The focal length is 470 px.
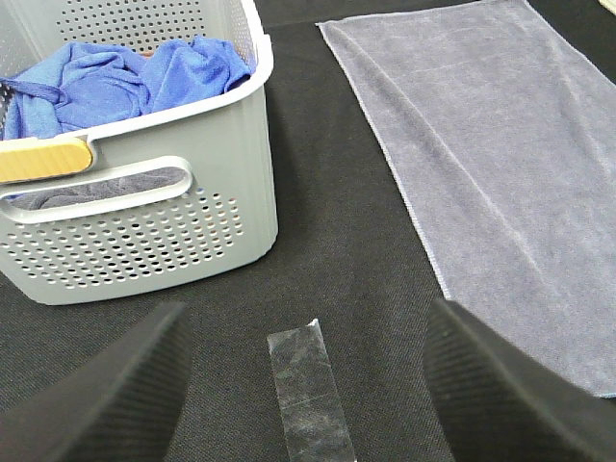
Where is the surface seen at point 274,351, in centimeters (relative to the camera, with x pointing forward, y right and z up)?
(37.9, -2.5, -11.3)

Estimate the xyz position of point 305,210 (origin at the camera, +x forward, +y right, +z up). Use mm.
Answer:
(473, -1, 0)

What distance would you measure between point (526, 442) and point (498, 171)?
18.05 inches

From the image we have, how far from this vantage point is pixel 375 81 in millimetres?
605

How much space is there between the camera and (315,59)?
2.123 ft

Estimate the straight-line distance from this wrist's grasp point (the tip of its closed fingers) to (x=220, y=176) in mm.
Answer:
229

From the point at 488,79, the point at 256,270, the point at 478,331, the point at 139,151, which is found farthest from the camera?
the point at 488,79

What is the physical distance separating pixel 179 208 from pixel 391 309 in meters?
0.191

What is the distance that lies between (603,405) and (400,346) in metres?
0.315

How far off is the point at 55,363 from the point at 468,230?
0.373 metres

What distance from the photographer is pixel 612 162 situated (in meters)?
0.493

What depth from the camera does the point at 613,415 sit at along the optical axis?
0.234ft

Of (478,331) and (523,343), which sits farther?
(523,343)

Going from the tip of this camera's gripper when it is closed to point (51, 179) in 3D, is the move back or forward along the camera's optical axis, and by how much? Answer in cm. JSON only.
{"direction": "forward", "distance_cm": 17.1}

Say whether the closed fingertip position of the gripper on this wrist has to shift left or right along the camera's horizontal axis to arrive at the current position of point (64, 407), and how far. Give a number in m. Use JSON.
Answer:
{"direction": "left", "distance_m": 0.036}

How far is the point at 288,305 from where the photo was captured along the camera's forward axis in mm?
405

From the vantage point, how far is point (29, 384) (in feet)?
1.224

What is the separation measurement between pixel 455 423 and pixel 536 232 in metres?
0.385

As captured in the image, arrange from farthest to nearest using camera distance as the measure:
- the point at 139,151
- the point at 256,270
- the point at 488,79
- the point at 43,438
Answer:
the point at 488,79 > the point at 256,270 > the point at 139,151 > the point at 43,438

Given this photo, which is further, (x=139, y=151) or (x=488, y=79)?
(x=488, y=79)

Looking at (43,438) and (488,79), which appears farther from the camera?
(488,79)

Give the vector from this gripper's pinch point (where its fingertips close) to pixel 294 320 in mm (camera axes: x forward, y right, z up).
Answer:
(275, -10, -61)

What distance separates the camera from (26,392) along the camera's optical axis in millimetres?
369

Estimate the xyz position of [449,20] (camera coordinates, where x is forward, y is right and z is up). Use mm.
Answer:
(692, 206, 273)

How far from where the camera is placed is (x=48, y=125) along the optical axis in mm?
439

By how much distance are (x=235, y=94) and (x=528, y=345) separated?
0.290 metres

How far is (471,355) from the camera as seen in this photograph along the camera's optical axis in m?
0.094
